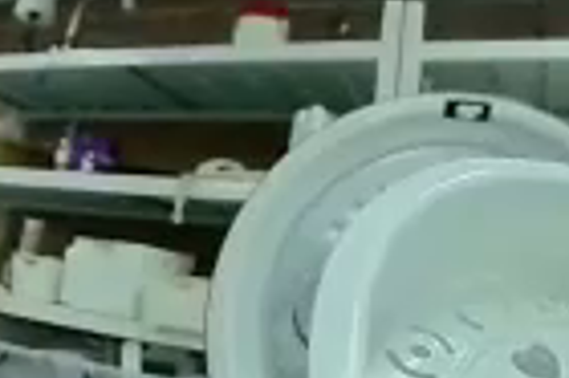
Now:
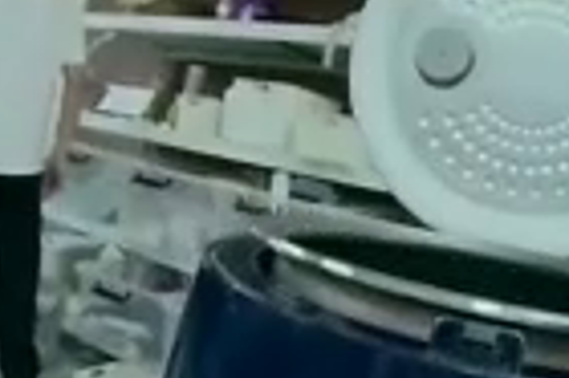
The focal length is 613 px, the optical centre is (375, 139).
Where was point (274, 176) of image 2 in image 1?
[123, 347]
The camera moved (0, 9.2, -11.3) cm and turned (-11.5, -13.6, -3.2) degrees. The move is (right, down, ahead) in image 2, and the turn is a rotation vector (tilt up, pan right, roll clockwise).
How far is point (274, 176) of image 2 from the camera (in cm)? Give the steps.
Same point in image 1: (123, 347)
Lens distortion: too large to triangulate
Depth: about 194.8 cm
